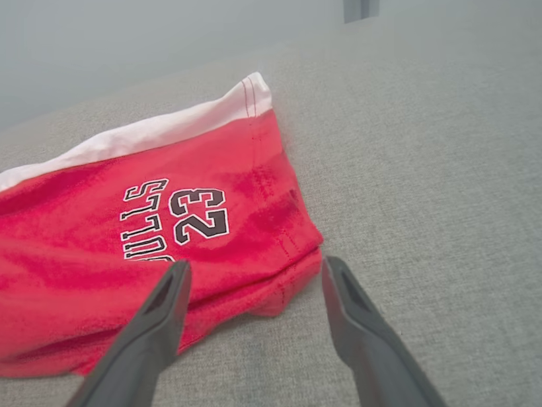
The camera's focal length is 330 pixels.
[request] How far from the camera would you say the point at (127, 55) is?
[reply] The depth of the point at (127, 55) is 63.2 cm.
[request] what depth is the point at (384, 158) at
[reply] From where the picture was taken, the point at (384, 158) is about 19.0 cm away.
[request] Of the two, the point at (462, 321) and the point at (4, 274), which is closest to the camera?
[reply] When the point at (462, 321) and the point at (4, 274) are compared by distance to the camera, the closer is the point at (462, 321).
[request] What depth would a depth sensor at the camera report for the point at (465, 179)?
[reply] The depth of the point at (465, 179) is 16.9 cm.
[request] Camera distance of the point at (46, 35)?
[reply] From the viewpoint of this photo, the point at (46, 35) is 59.4 cm away.
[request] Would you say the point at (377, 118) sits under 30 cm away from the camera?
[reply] yep
